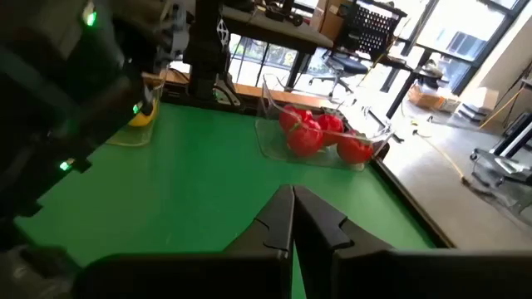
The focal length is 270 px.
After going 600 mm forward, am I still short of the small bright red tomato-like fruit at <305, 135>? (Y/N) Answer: N.
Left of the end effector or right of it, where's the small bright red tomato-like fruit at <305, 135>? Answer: Right.
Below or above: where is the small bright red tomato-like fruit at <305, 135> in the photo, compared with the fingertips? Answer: Above.
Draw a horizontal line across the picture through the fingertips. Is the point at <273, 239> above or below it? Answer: Below.
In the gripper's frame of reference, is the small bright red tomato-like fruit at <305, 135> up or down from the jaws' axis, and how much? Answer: Down 95 mm.
